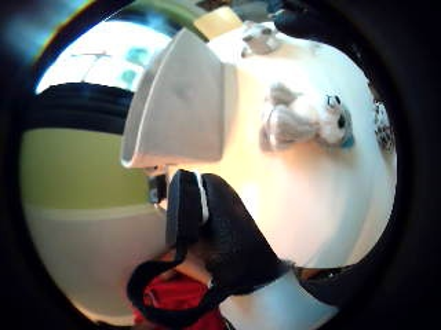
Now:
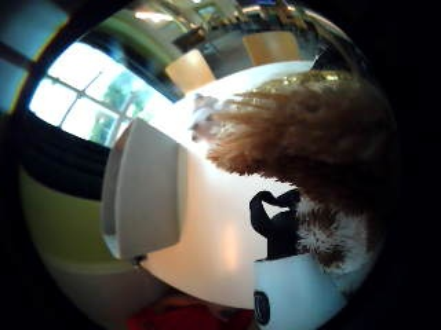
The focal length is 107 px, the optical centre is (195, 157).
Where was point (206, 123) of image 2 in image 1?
[261, 36]
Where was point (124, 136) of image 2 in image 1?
[161, 56]
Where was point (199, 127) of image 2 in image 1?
[253, 39]
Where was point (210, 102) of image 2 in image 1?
[259, 24]
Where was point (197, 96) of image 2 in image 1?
[245, 21]
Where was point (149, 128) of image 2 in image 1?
[195, 40]
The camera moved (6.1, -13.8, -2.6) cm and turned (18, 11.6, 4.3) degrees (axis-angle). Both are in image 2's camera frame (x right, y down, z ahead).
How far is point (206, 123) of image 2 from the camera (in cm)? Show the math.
In image 1: (261, 36)
Lens distortion: too large to triangulate
Depth ≈ 23.0 cm
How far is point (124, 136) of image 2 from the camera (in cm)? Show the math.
In image 1: (161, 56)
Lens distortion: too large to triangulate
Depth ≈ 30.3 cm
